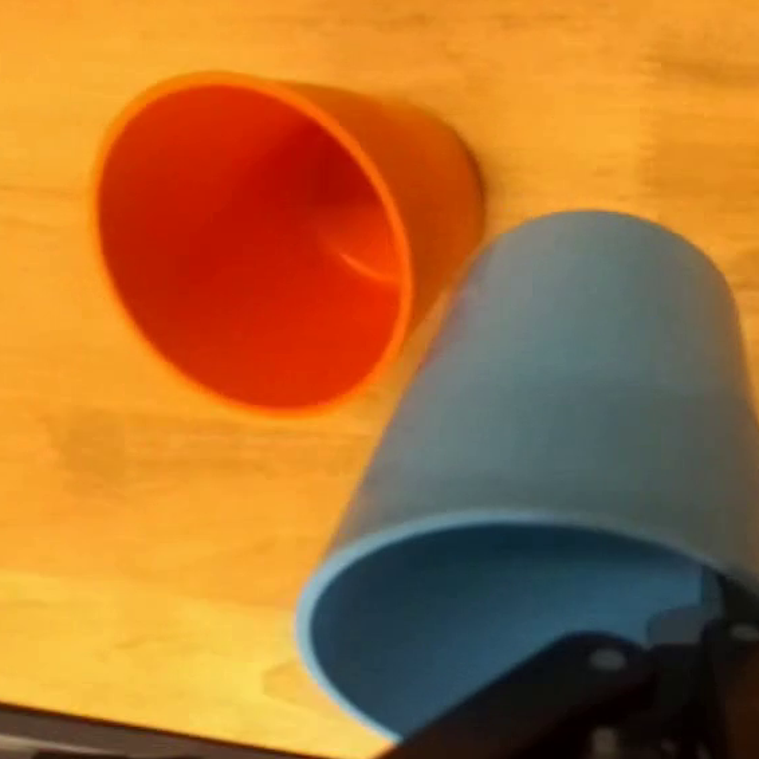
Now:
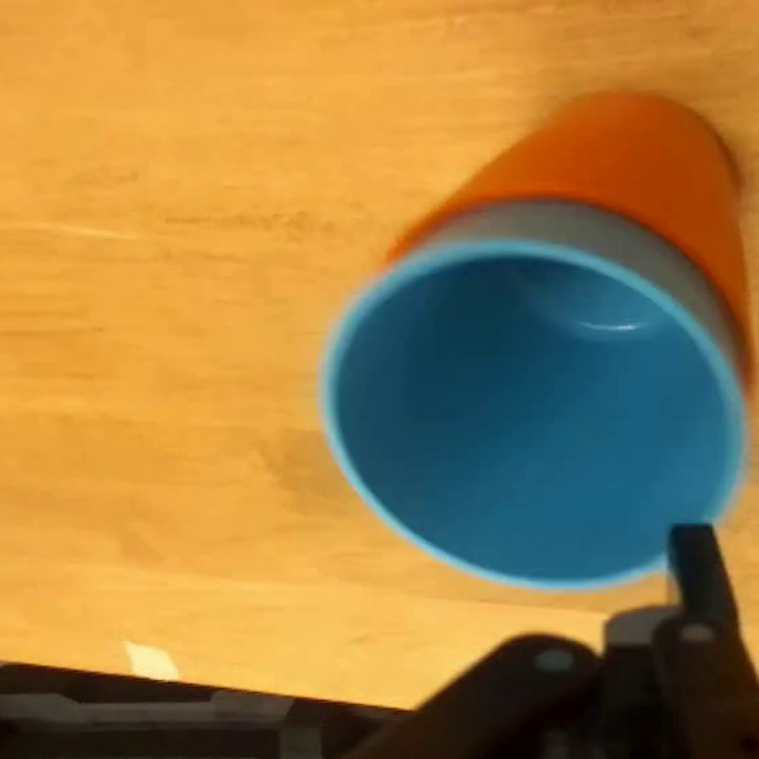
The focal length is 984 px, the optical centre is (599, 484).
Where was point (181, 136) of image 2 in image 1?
[10, 107]
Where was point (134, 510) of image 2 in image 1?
out of view
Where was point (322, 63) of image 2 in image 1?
[142, 53]
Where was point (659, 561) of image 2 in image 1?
moved
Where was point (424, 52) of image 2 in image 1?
[229, 52]
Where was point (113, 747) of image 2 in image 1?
out of view
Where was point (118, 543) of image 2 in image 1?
out of view
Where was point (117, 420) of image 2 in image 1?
out of view
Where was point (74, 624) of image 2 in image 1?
out of view
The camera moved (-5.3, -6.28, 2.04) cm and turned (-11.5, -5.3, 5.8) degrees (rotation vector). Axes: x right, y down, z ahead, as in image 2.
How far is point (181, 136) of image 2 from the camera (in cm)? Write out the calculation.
Same point in image 1: (10, 107)
Lens distortion: small
Corrected for the turn = (10, 107) rotated by (11.5, 5.3, -5.8) degrees = (33, -50)
Disparity in y = -50 - 136 = -186 px
Pixels from centre = -50 - 484 = -534 px
Depth = (focal length × move down - pixels from centre × move ahead) / disparity = (984 × (-6.28) - (-534) × 2.04) / (-186) = (-6179.52 - (-1089.36)) / (-186) = -5090.16 / (-186) = 27.4 cm
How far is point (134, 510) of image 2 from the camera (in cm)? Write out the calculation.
Same point in image 1: out of view, so can't triangulate
Estimated depth ≈ 38.2 cm
